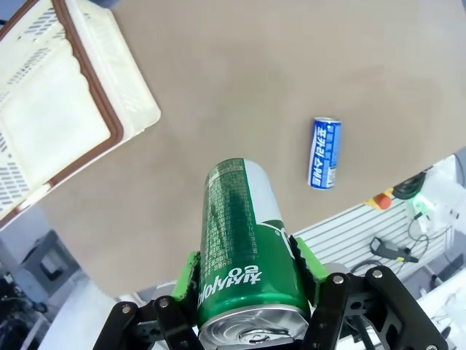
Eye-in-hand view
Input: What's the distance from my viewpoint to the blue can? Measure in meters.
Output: Approx. 0.459m
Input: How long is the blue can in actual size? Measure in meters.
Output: Approx. 0.132m
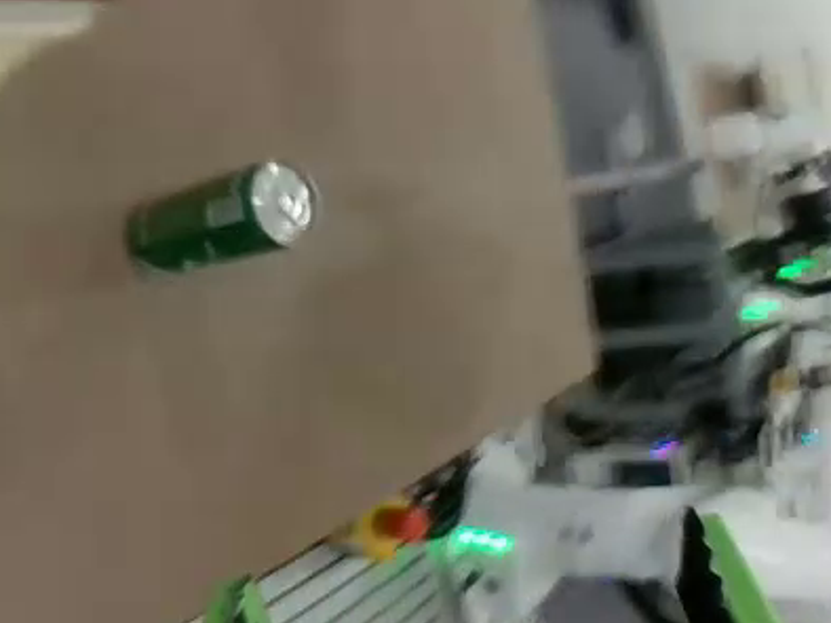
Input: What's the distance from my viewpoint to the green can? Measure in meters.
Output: Approx. 0.413m
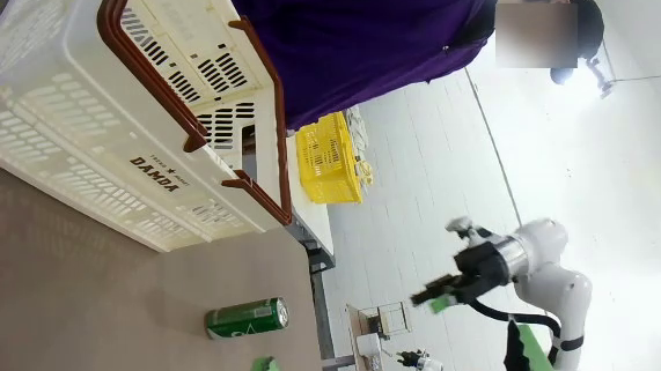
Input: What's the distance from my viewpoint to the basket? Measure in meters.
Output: Approx. 0.306m
